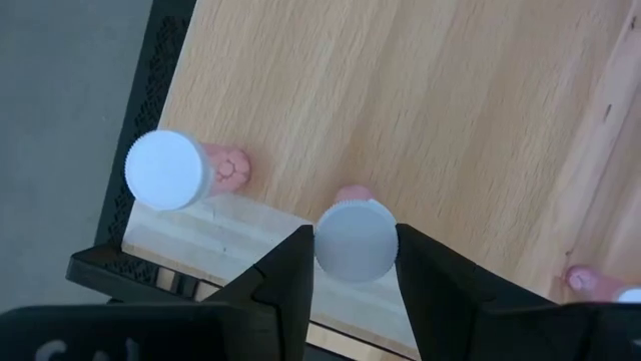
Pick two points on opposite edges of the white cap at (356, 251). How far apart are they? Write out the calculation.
Actual span ≈ 2.5 cm
Edges: (356, 201), (356, 281)
Apparent span = 281 − 201 = 80 px
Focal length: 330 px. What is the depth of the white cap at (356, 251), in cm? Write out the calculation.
Distance = focal length × actual span ÷ apparent span = 330 × 2.5 ÷ 80 = 10.3 cm
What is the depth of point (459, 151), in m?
0.16
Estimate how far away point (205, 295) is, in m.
0.17
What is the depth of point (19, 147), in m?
1.22
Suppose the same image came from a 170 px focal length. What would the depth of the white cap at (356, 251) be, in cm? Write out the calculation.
Distance = focal length × actual span ÷ apparent span = 170 × 2.5 ÷ 80 = 5.3 cm
